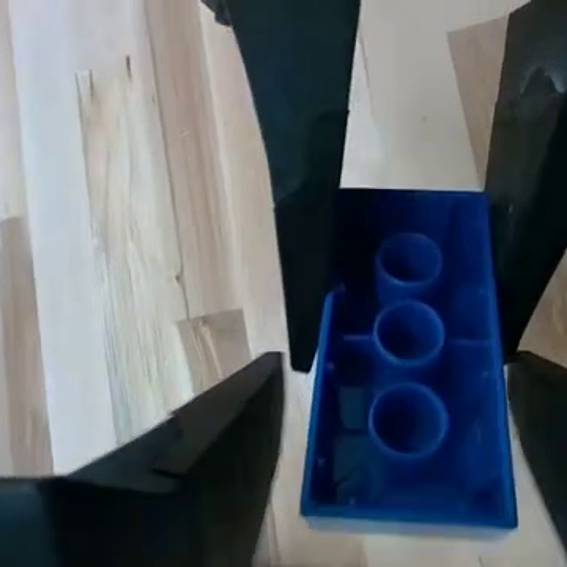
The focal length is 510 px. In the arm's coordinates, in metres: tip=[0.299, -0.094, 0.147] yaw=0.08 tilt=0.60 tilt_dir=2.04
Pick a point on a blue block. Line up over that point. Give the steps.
Blue block: at (407, 378)
Spot straight below the gripper: (395, 377)
Gap right in the image ≈ 0.005 m
Gap up in the image ≈ -0.001 m
Image right, in the arm's axes = (cos(yaw), sin(yaw)) = (cos(0.08), sin(0.08)) = (0.997, 0.080)
Image up, in the arm's axes = (-sin(yaw), cos(yaw)) = (-0.080, 0.997)
Move = gap right × image right + gap up × image up = 0.005 × (0.997, 0.080) + (-0.001) × (-0.080, 0.997) = (0.005, -0.001) m
New position = tip + move = (0.299, -0.094) + (0.005, -0.001) = (0.304, -0.095) m
Distance to move = √(0.005² + (-0.001)²) = 0.005 m
Lined up before moving (within 0.02 m)? 0.005 < 0.02, so yes
